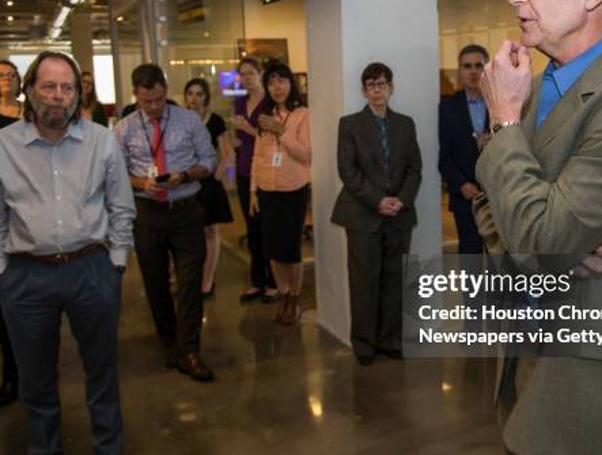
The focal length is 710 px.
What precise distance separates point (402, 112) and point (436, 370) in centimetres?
153

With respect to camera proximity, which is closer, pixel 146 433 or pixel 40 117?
pixel 40 117

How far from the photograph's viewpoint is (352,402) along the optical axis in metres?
3.66

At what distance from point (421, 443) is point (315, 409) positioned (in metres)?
0.61

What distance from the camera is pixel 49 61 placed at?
2.76m

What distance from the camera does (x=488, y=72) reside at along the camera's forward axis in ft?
4.27

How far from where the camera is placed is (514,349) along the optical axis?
55.6 inches

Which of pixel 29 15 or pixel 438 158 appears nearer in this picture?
pixel 438 158

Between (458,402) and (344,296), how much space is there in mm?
1111

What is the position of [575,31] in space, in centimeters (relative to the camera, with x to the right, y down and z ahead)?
(49, -35, 124)

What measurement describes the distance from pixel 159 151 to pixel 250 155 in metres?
1.72

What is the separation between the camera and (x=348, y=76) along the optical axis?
413 cm

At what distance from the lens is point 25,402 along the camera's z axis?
9.78 feet

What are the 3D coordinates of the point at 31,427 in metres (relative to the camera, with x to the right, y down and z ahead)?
(-1.10, 0.82, 2.99)

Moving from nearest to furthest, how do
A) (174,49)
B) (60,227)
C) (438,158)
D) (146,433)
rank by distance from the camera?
(60,227), (146,433), (438,158), (174,49)

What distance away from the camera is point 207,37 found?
770 cm

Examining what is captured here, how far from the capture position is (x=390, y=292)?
4173mm

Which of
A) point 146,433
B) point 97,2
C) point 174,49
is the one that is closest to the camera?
point 146,433

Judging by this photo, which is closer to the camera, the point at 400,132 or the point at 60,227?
the point at 60,227

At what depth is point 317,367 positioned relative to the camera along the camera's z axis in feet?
13.6

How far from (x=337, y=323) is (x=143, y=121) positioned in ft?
5.73

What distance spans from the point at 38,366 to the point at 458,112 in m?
2.71

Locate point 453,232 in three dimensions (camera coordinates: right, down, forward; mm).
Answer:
(1657, 59, 7686)
